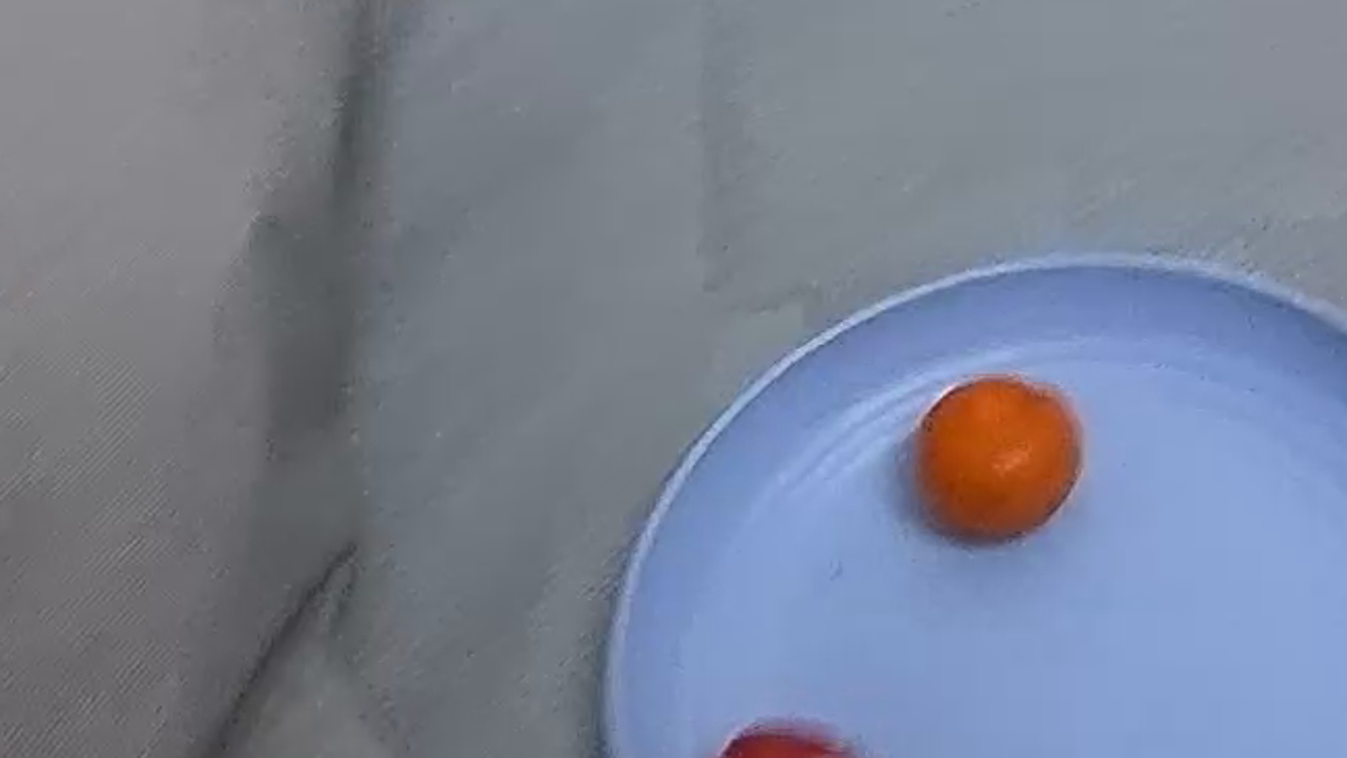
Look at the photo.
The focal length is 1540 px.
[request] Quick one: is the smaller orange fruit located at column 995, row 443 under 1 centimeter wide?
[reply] Nope
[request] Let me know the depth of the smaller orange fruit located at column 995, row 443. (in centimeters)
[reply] 33.6 centimeters
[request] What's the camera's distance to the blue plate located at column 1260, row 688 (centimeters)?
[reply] 31.9 centimeters
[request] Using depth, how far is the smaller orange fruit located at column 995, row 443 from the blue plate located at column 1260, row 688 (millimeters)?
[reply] 78 millimeters
